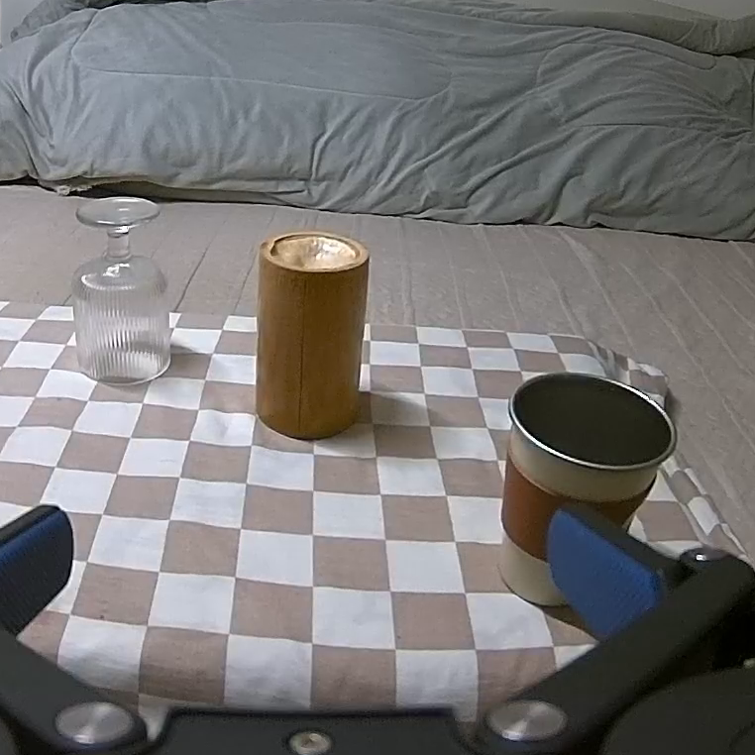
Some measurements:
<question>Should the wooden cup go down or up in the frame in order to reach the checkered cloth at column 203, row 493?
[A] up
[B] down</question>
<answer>B</answer>
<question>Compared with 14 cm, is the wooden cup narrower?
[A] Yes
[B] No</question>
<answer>A</answer>
